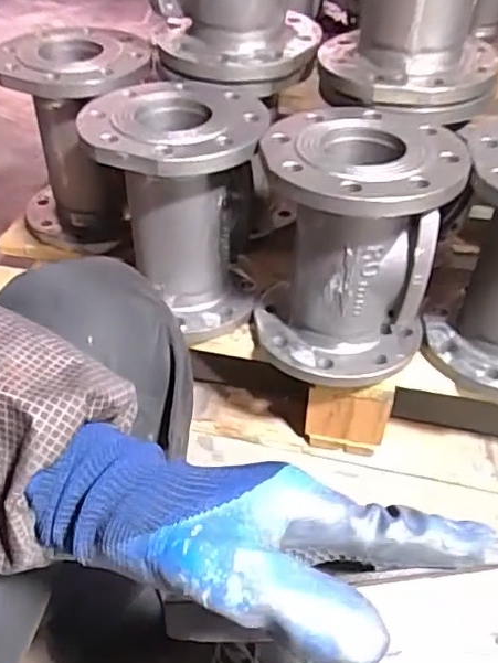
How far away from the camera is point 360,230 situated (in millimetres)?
648

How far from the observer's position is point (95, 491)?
0.779 ft

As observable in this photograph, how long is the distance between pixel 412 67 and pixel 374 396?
1.140 feet

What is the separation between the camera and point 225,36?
0.79 meters

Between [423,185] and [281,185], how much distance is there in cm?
12.6

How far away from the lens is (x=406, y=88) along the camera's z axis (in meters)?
0.72

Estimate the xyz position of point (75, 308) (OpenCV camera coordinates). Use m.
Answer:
(-0.093, -0.010, 0.344)

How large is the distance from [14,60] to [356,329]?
1.707 ft

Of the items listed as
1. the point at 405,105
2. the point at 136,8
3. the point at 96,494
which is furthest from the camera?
the point at 136,8

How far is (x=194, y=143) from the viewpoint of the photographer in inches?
26.10

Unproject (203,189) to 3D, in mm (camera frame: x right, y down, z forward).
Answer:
(-50, -143, 708)

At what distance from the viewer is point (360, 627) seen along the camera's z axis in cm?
19.9

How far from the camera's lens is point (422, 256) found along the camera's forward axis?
661 mm

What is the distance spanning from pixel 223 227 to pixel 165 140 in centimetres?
12.4

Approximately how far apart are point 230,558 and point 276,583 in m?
0.02

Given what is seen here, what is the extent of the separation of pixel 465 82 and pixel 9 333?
60.6 cm

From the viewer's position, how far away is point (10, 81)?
78.8cm

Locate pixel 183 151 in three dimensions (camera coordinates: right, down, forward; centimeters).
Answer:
(-6.4, -16.5, 64.6)

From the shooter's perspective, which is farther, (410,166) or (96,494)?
(410,166)

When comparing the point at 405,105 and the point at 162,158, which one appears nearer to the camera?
the point at 162,158

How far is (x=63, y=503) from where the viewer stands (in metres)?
0.24

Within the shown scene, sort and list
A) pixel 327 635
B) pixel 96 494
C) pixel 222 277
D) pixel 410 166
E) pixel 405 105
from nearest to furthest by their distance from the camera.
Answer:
1. pixel 327 635
2. pixel 96 494
3. pixel 410 166
4. pixel 405 105
5. pixel 222 277

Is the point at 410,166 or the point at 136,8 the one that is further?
the point at 136,8
